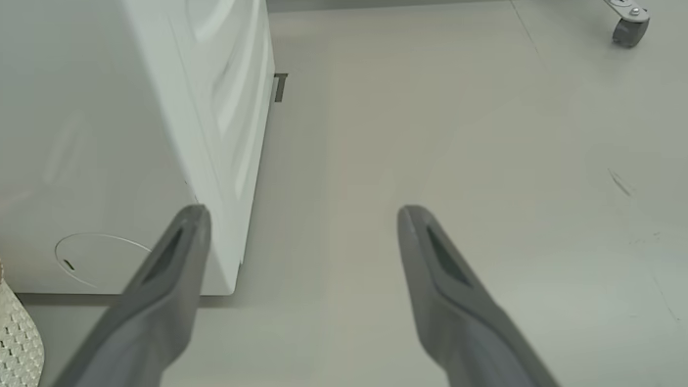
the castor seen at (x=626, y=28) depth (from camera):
829 mm
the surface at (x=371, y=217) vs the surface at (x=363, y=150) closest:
The surface at (x=371, y=217)
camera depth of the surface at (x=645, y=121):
716 mm
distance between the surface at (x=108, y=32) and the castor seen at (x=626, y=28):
827 mm
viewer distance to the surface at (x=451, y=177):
641 mm
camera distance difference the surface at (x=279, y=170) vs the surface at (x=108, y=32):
384 mm
